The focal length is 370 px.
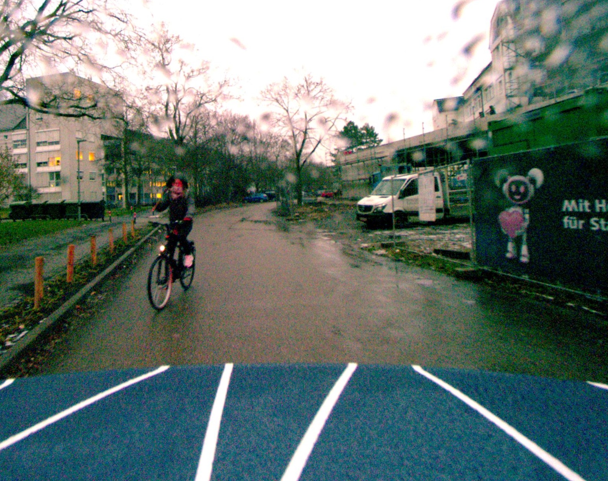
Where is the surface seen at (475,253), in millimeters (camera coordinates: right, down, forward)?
(2694, 152, 6858)

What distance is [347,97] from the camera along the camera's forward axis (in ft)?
88.5

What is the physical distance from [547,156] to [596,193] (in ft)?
7.35

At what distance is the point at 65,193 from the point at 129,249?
1886 inches

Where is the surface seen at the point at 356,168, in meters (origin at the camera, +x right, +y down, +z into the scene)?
(5.73, -8.64, 44.65)

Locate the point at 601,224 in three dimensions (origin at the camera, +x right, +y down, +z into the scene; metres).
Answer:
(3.20, -0.25, 4.87)

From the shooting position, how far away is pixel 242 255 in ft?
33.5

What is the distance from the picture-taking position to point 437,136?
3067 centimetres

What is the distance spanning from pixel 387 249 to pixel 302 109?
20734 mm

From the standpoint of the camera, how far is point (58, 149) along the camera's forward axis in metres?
45.8

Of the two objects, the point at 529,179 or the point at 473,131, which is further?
the point at 473,131

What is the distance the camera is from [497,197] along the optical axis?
6.32 metres

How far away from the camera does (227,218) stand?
2319 centimetres

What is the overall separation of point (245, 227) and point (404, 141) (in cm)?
2212

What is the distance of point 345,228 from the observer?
58.3ft

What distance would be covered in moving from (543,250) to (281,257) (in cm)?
584

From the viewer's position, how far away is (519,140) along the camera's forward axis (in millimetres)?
7427

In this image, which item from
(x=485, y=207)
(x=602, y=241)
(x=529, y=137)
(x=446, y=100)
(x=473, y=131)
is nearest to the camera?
(x=602, y=241)

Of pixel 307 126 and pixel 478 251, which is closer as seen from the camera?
pixel 478 251

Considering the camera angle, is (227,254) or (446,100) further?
(446,100)

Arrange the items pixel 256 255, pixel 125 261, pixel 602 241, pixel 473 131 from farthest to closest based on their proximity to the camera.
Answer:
pixel 473 131, pixel 256 255, pixel 125 261, pixel 602 241

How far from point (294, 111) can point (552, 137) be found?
21.7m

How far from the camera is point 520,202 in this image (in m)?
5.91
